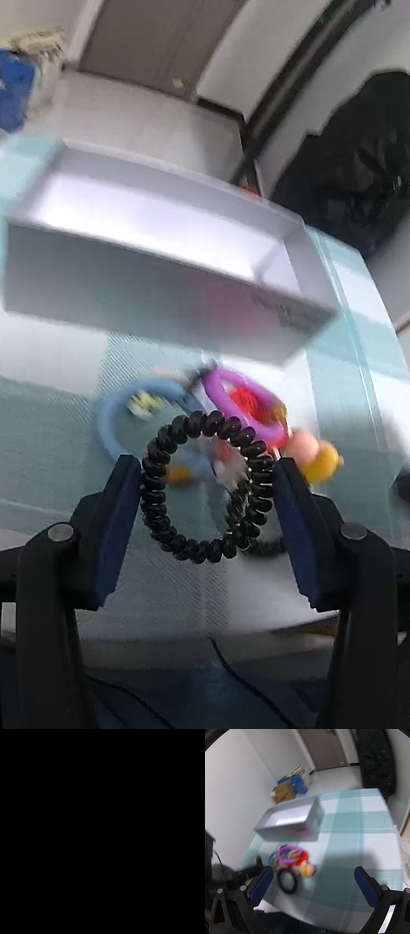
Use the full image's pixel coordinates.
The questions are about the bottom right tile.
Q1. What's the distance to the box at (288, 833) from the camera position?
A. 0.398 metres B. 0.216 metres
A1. B. 0.216 metres

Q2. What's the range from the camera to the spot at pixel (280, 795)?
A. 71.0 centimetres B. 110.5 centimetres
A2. B. 110.5 centimetres

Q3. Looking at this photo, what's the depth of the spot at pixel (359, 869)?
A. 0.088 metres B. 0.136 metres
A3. A. 0.088 metres

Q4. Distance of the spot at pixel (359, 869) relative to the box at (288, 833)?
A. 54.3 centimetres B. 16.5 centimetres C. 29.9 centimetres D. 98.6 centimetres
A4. B. 16.5 centimetres

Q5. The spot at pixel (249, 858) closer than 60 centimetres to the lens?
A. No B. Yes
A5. B. Yes

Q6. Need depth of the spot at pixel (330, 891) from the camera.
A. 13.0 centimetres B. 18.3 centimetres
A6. A. 13.0 centimetres

